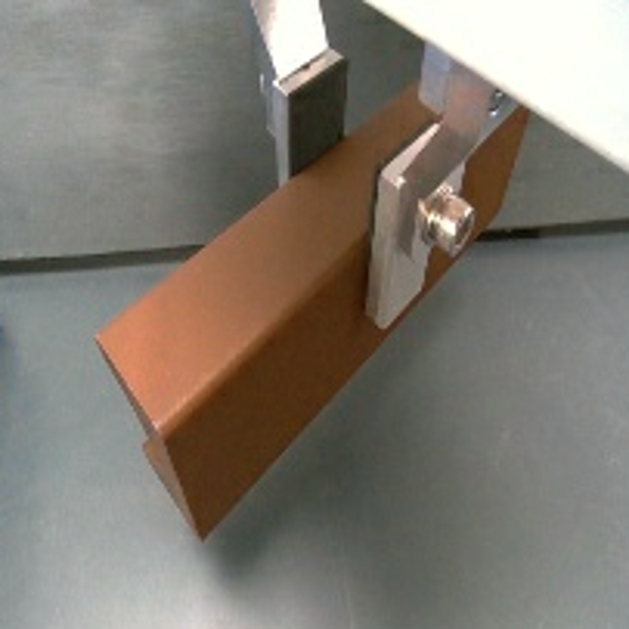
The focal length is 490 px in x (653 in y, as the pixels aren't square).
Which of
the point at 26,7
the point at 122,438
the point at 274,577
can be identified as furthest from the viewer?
the point at 26,7

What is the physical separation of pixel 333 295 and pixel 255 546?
0.271 ft

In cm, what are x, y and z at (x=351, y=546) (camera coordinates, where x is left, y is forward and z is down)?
(-1.4, 17.9, 6.6)

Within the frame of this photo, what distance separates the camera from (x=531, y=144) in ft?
0.833

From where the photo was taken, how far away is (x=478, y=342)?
229 mm

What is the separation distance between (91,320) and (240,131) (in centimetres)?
9.8

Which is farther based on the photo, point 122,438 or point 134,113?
point 134,113

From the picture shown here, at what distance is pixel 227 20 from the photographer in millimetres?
234

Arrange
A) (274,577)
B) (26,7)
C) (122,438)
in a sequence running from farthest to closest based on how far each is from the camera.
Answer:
(26,7)
(122,438)
(274,577)

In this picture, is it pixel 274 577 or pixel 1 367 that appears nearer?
pixel 274 577

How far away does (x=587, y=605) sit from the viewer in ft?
0.559

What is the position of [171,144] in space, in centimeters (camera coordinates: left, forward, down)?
(6.9, 23.7, -6.1)

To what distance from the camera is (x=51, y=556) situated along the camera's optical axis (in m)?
0.173

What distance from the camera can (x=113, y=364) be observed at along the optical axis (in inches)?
4.61

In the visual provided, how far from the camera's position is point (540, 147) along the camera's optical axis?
10.02 inches

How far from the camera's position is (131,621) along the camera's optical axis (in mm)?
163

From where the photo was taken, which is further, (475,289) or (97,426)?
(475,289)

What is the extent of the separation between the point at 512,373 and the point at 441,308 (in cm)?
4.1

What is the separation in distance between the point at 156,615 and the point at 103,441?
0.060m

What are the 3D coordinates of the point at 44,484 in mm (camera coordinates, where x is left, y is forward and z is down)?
(106, 187, 50)

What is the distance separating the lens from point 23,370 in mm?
213

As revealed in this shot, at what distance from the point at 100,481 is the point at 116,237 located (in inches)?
3.67

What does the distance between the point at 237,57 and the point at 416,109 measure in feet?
0.330
